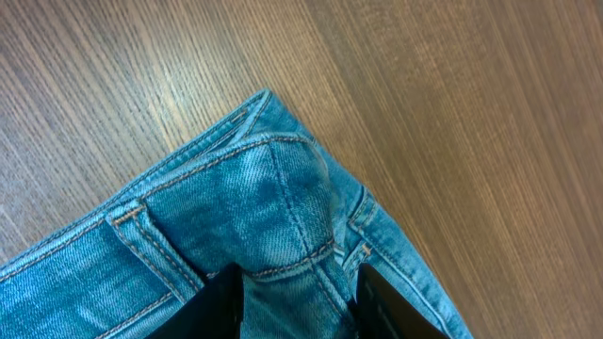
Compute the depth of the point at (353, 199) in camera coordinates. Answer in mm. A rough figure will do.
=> 190 millimeters
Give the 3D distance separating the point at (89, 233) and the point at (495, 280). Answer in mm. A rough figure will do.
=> 269 millimeters
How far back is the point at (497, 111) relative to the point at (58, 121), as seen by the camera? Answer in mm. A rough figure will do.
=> 93 millimeters
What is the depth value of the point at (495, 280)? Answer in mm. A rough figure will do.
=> 232 millimeters
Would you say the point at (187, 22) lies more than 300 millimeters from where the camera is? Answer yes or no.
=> no
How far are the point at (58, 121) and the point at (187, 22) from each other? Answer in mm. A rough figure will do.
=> 80 millimeters
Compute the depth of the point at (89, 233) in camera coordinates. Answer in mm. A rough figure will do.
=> 143 millimeters
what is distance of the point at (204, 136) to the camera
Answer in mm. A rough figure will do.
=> 162 millimeters
